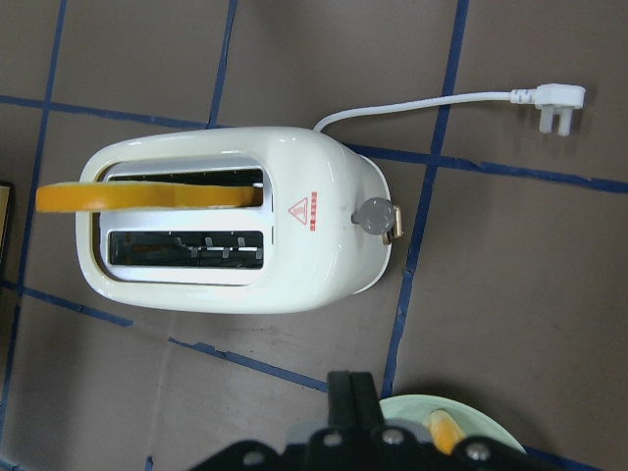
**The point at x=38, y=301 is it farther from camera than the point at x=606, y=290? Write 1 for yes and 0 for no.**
1

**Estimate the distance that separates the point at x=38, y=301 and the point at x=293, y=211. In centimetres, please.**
Somewhere around 45.6 centimeters.

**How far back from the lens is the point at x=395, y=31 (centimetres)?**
I'd say 43.6 centimeters.

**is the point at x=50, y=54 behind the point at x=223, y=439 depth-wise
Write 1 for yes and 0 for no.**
1

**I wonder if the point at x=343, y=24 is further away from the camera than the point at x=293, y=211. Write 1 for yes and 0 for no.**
1

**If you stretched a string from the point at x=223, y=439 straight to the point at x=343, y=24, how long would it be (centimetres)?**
I get 45.1 centimeters.

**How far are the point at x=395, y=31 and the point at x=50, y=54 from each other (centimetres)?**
Looks like 43.8 centimeters.

